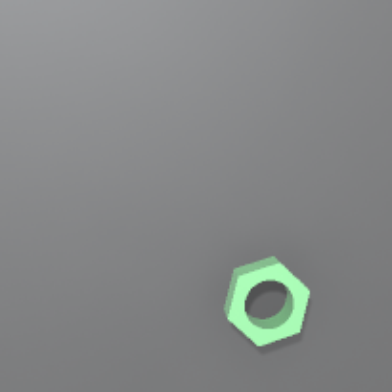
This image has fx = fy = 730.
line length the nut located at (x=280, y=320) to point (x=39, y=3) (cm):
10.1
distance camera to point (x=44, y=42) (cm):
18.9
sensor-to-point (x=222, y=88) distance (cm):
19.3
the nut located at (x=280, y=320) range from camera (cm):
19.3
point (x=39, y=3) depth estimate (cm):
18.8
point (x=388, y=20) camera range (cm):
19.3
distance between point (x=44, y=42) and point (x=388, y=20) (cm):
9.0
